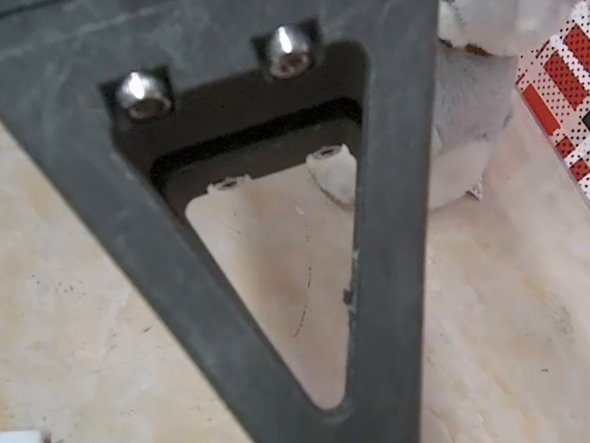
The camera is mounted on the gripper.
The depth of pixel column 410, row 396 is 8.5 cm.
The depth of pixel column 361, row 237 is 8.5 cm.
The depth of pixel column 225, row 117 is 9.5 cm.
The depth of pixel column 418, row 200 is 8.5 cm.
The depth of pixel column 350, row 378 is 8.5 cm.
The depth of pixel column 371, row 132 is 8.5 cm.
